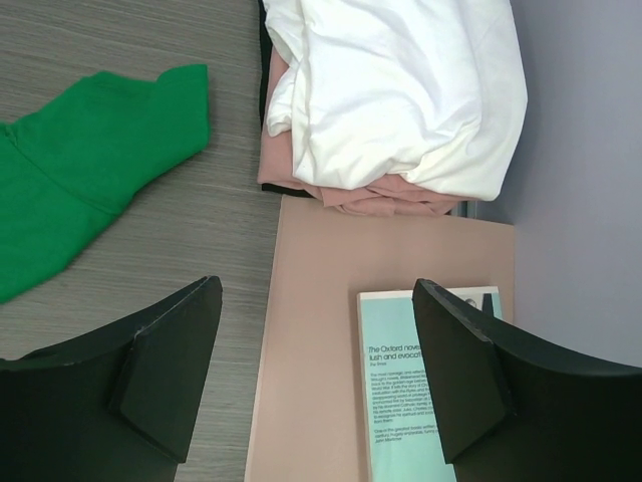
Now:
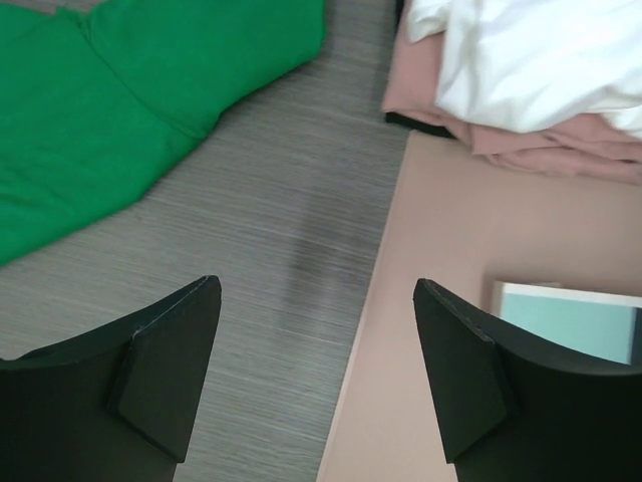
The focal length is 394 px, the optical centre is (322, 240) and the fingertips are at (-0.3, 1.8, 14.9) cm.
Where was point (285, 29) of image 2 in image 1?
[180, 131]
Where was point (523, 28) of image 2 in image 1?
[336, 127]
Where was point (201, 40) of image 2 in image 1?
[113, 141]
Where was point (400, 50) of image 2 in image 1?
[265, 141]
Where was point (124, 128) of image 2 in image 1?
[50, 211]
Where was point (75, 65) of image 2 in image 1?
[2, 165]
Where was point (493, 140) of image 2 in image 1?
[336, 195]
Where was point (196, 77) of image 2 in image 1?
[111, 168]
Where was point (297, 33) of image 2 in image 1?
[189, 133]
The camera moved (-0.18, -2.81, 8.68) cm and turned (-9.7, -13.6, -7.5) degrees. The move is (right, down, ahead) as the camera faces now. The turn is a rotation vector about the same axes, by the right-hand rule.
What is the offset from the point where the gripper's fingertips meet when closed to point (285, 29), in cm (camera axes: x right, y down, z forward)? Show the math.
Same point in image 1: (180, 131)
Lens distortion: small
With the camera's turn undone = (180, 131) rotated by (9.7, 13.6, 7.5) degrees = (293, 51)
Disparity in y = 51 - 29 = 22 px
Pixels from centre = 51 - 240 = -189 px
Depth = (focal length · move down - pixels from centre · move ahead) / disparity = (394 · (-2.81) - (-189) · 8.68) / 22 = (-1107.14 - (-1640.52)) / 22 = 533.38 / 22 = 24.2 cm
Right of the camera = (x - centre x) · depth / focal length = (285 - 322) · 24.2 / 394 = -2.3 cm
Down from the camera = (y - centre y) · depth / focal length = (29 - 240) · 24.2 / 394 = -13.0 cm
From the fingertips = (right, down, depth) - fingertips = (-2.3, -13.0, 24.2) - (-0.3, 1.8, 14.9) = (-2.0, -14.8, 9.3) cm
Between the fingers? no
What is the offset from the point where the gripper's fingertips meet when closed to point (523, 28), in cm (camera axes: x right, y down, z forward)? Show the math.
Same point in image 1: (336, 127)
Lens distortion: small
With the camera's turn undone = (336, 127) rotated by (9.7, 13.6, 7.5) degrees = (458, 53)
Disparity in x = 458 - 523 = -65 px
Pixels from centre = 458 - 322 = 136 px
Depth = (focal length · move right - pixels from centre · move ahead) / disparity = (394 · (-0.18) - 136 · 8.68) / (-65) = (-70.92 - 1180.48) / (-65) = -1251.4 / (-65) = 19.3 cm
Right of the camera ≈ 10.0 cm
Down from the camera ≈ -10.6 cm
From the fingertips = (right, down, depth) - fingertips = (10.0, -10.6, 19.3) - (-0.3, 1.8, 14.9) = (10.3, -12.4, 4.4) cm
Between the fingers? no
